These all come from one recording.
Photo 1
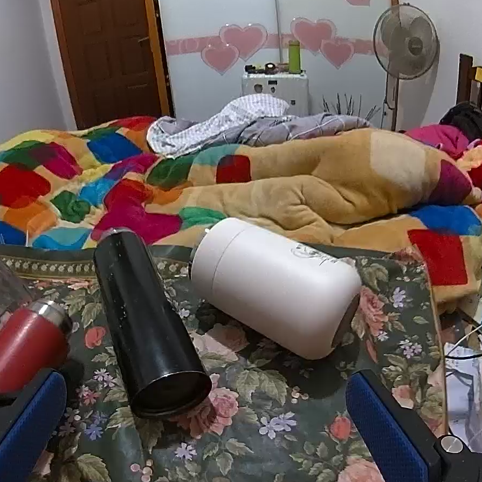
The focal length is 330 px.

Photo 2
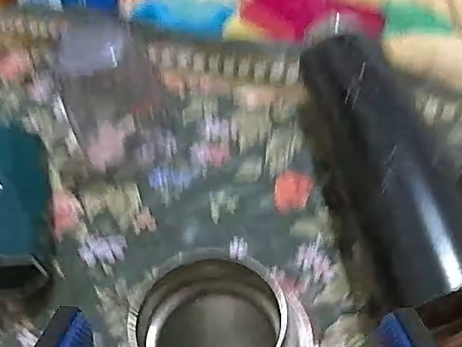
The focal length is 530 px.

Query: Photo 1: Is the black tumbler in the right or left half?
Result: left
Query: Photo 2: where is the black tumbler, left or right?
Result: right
